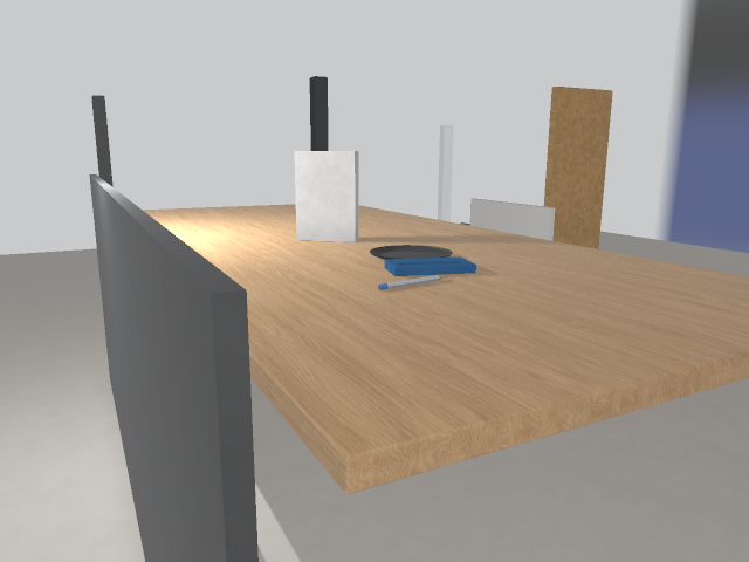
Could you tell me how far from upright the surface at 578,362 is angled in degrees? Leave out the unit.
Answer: 90
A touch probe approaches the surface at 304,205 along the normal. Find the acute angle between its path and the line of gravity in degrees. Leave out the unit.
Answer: 90
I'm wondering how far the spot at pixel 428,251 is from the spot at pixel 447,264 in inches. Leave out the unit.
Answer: 7.5
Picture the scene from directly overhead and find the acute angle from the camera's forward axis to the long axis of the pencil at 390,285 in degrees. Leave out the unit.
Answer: 54
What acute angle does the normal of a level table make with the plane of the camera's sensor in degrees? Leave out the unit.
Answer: 13
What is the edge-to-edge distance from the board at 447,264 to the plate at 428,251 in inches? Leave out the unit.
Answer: 0.5
